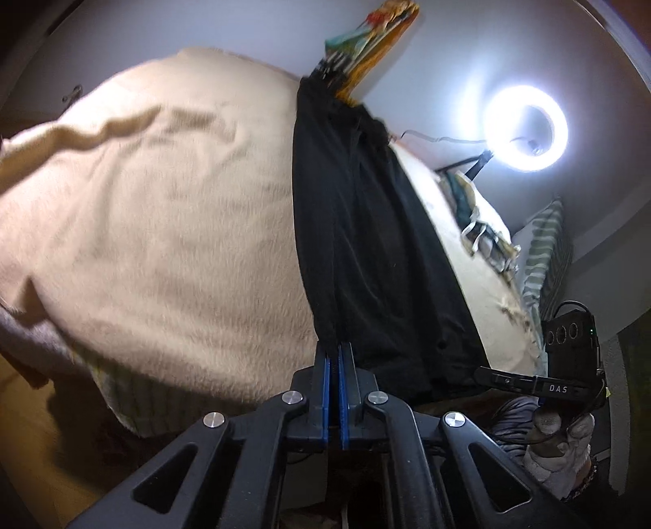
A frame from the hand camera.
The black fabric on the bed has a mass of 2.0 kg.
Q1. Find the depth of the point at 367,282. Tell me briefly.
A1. The camera is separated from the point at 367,282 by 183mm.

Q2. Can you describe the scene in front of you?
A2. I see a bed covered with a fuzzy beige blanket, with a long piece of black fabric lying across it. A glowing ring-shaped lamp stands beyond the bed at the upper right, near a striped pillow or cushion. My dark gripper, with blue edges along its jaws, is at the bottom, and a black device is at the right.

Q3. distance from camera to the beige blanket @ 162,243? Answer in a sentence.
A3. The distance from the camera to the beige blanket @ 162,243 comes out to 107mm.

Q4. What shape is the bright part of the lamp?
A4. The bright part of the lamp is a round ring.

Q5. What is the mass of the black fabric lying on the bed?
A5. The black fabric has a mass of 2.0 kg.

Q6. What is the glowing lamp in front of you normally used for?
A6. Giving off light

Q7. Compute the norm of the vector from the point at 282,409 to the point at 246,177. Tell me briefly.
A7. The point at 282,409 and the point at 246,177 are 159mm apart.

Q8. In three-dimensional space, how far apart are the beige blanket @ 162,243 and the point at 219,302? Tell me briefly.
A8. The beige blanket @ 162,243 and the point at 219,302 are 45mm apart.

